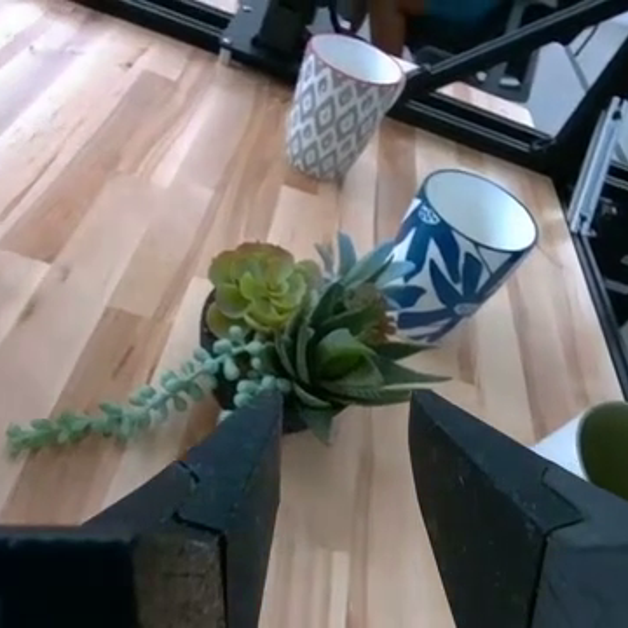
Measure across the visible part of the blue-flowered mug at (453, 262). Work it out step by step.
Real span ≈ 7.7 cm
Edges: (403, 219), (490, 294)
Span in pixels = √((490 − 403)² + (294 − 219)²) = 115 px
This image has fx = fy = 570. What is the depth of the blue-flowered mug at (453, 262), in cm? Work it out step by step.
Depth = focal length × real span / span in pixels = 570 × 7.7 / 115 = 38.2 cm
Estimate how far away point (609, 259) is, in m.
0.742
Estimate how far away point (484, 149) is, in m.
0.678
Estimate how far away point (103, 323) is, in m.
0.352
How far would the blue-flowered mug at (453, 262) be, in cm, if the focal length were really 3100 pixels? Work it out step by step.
Depth = focal length × real span / span in pixels = 3100 × 7.7 / 115 = 207.6 cm
